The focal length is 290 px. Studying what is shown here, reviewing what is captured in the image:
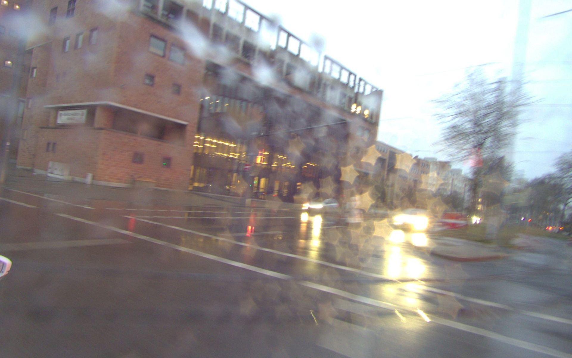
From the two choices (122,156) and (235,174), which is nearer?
(122,156)

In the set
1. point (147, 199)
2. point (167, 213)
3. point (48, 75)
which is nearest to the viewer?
point (147, 199)

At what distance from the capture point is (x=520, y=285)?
23.3ft

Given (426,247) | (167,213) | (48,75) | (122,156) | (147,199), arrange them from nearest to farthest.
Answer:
(426,247), (147,199), (122,156), (167,213), (48,75)

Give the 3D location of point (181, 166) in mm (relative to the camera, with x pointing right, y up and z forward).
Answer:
(-10035, 1890, 27976)

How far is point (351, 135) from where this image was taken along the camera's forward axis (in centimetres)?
4521

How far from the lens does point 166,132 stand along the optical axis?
29.2 meters

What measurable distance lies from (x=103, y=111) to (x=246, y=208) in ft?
47.8

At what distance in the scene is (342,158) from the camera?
146ft

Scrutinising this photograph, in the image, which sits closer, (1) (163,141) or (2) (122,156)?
(2) (122,156)

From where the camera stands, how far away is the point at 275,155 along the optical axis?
105 ft

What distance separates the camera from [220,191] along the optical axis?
3005cm

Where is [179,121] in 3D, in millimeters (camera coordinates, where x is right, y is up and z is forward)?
(-10125, 5924, 27516)

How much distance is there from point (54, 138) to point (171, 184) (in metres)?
12.3

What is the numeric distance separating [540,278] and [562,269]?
418 centimetres

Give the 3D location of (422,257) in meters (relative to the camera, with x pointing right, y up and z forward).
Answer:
(4.63, -2.34, 10.08)

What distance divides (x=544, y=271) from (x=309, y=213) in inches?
701

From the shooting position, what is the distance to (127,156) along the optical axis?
81.6 feet

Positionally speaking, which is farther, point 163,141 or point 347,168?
point 347,168

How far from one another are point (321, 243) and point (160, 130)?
26.1 metres

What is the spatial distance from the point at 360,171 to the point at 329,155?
10.7 m

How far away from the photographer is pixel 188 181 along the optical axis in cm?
2852

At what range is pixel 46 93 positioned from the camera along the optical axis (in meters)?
32.0
